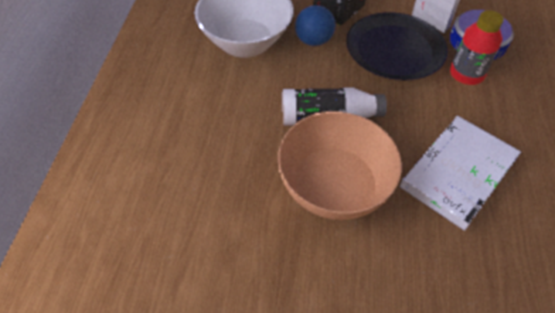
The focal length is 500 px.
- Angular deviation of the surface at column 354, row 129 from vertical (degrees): 19°
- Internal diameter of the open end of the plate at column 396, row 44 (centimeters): 14.7 cm
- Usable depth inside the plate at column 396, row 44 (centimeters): 1.1 cm
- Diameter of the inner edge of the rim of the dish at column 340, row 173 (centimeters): 13.9 cm
